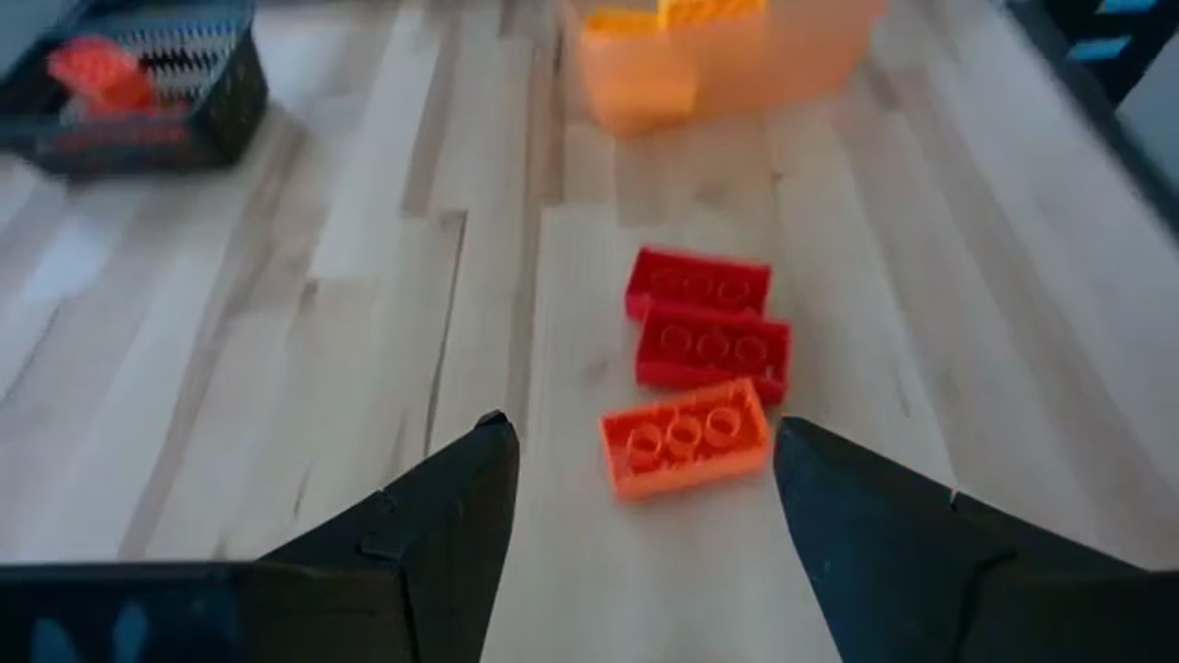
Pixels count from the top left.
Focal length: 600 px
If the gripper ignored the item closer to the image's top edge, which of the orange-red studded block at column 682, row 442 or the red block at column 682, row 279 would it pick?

The orange-red studded block

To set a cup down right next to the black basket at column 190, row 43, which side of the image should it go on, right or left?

Left

